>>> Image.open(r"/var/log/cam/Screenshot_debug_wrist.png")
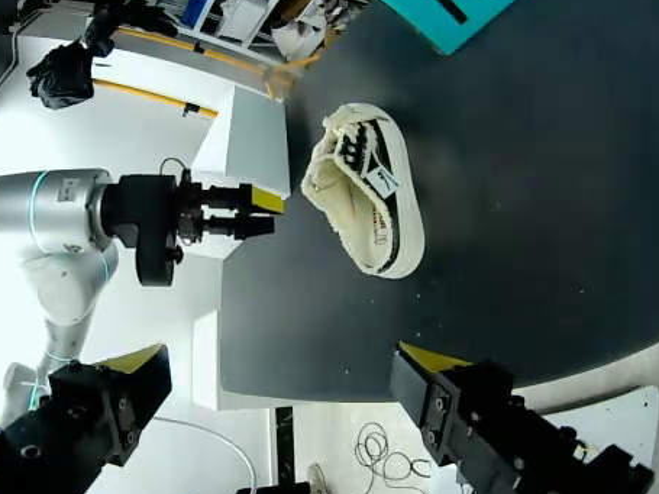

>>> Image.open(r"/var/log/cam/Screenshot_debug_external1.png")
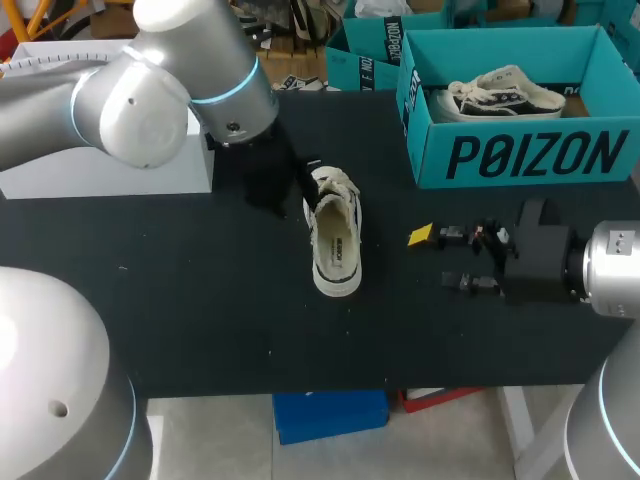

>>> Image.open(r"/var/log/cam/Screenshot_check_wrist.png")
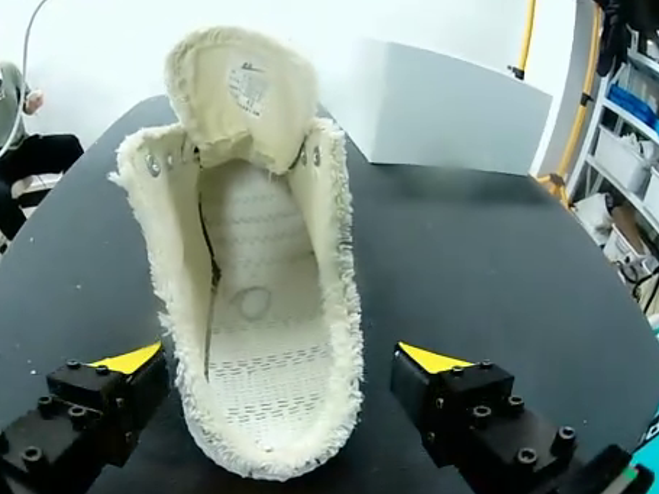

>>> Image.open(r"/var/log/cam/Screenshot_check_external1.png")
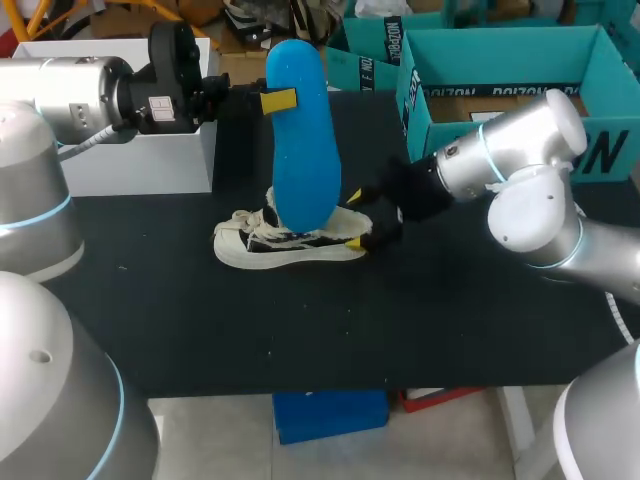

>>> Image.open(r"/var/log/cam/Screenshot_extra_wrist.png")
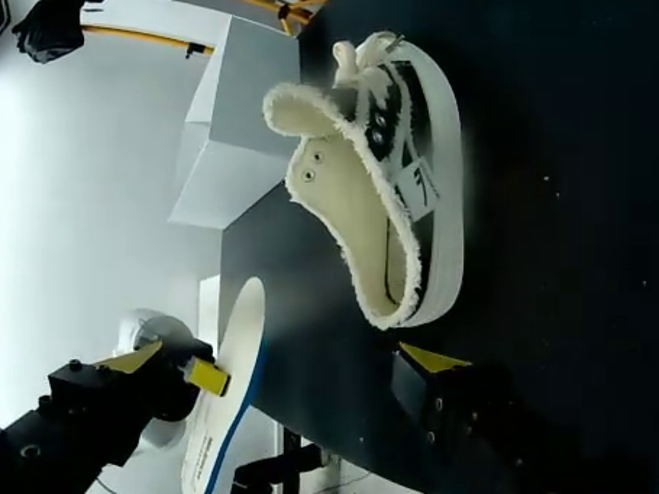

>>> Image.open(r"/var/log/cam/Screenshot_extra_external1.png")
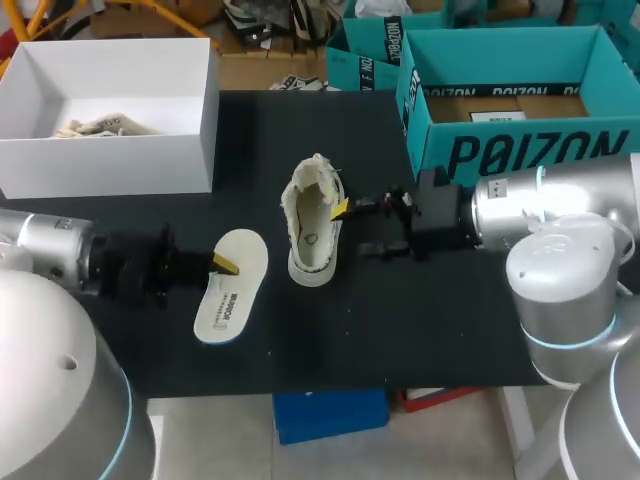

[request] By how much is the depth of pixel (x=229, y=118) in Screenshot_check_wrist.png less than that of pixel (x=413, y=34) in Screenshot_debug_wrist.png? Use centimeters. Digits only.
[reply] 22.6
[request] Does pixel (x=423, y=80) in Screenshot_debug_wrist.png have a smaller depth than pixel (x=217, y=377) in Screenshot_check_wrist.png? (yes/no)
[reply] no
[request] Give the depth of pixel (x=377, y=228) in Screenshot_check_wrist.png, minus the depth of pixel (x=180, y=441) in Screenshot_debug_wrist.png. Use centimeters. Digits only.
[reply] -102.7
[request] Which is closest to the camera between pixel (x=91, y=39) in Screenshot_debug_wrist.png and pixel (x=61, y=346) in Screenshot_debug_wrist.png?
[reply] pixel (x=61, y=346) in Screenshot_debug_wrist.png
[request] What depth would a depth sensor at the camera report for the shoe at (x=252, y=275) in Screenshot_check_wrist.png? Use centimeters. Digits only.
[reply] 17.0
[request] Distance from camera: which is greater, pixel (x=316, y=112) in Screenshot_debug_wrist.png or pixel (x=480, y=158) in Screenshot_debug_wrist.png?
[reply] pixel (x=316, y=112) in Screenshot_debug_wrist.png
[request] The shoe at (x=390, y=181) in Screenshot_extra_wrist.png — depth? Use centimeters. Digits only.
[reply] 17.2
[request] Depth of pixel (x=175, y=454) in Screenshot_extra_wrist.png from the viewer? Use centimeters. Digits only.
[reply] 120.8
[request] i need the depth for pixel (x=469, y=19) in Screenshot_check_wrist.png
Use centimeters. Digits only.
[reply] 115.7
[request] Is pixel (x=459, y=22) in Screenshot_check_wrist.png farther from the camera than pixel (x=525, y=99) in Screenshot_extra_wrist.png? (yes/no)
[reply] yes
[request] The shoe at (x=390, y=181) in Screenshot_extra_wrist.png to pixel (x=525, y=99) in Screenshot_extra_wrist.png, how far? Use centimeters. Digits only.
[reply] 12.8
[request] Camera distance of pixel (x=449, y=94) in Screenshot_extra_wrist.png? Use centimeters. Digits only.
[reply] 21.4
